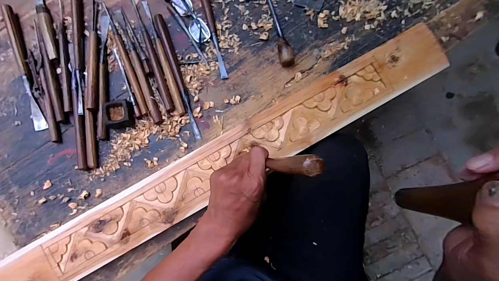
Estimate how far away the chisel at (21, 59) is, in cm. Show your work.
Endpoints: (6, 4), (42, 130)
Actual size ~ 25.6 cm
Size in pixels = sqrt((42 - 6)**2 + (130 - 4)**2) = 131 px
Focal length ~ 240 px
Distance from the camera = focal length * actual size / size in pixels = 240 * 25.6 / 131 = 46.9 cm
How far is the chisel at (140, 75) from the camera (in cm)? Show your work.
Endpoints: (120, 34), (161, 122)
Actual size ~ 18.7 cm
Size in pixels = sqrt((161 - 120)**2 + (122 - 34)**2) = 97 px
Distance from the camera = focal length * actual size / size in pixels = 240 * 18.7 / 97 = 46.3 cm
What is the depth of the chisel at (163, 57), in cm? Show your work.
Endpoints: (144, 0), (182, 114)
Actual size ~ 23.3 cm
Size in pixels = sqrt((182 - 144)**2 + (114 - 0)**2) = 120 px
Distance from the camera = focal length * actual size / size in pixels = 240 * 23.3 / 120 = 46.6 cm
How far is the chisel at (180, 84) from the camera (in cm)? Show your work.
Endpoints: (156, 14), (201, 138)
Actual size ~ 25.8 cm
Size in pixels = sqrt((201 - 156)**2 + (138 - 14)**2) = 132 px
Distance from the camera = focal length * actual size / size in pixels = 240 * 25.8 / 132 = 46.9 cm
